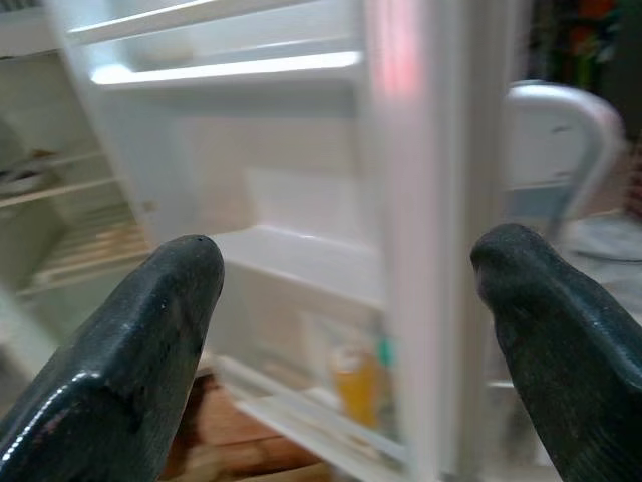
Can you tell me whether pixel (455, 323) or pixel (220, 362) is closer to the camera?
Answer: pixel (455, 323)
At what distance from the camera does pixel (342, 82) appear? Report lengths in m.
Answer: 0.344 meters
Could you check which is nearer to the camera, pixel (599, 319) or pixel (115, 54)?
Answer: pixel (599, 319)
Which sits in front relative to the camera, pixel (221, 278) or pixel (256, 17)?
Answer: pixel (221, 278)
